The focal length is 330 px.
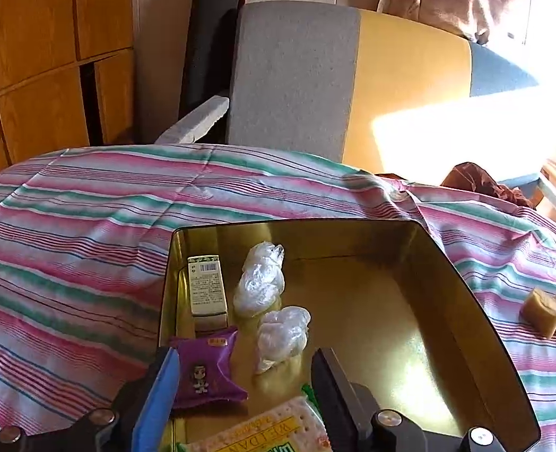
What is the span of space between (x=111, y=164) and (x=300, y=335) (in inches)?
18.39

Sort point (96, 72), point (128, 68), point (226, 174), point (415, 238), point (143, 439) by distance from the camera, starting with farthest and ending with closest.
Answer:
point (128, 68) → point (96, 72) → point (226, 174) → point (415, 238) → point (143, 439)

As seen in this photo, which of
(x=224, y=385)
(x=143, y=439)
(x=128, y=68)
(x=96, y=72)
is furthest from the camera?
(x=128, y=68)

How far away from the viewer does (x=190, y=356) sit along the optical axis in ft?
0.709

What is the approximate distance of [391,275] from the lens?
1.175 feet

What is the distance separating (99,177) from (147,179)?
9.5 cm

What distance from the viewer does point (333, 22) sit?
86.5cm

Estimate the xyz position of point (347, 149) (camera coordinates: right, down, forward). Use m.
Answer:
(0.222, -0.246, 1.007)

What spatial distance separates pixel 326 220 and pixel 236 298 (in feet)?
0.421

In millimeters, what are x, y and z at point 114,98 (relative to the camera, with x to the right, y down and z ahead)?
(-596, -502, 1057)

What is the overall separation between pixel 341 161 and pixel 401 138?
0.213m

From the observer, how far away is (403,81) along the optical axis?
891 millimetres

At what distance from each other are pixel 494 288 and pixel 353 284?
0.198 m

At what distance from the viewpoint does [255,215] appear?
0.430 meters

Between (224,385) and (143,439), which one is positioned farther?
(224,385)

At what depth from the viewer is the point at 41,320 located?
0.254 metres

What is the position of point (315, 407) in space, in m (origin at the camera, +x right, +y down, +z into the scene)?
(0.030, 0.127, 0.206)

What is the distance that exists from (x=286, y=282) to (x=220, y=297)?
0.286 ft

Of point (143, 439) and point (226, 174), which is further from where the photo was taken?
point (226, 174)

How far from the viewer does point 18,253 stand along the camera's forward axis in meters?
0.326

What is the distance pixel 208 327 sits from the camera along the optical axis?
26.5 cm

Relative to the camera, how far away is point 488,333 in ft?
0.787
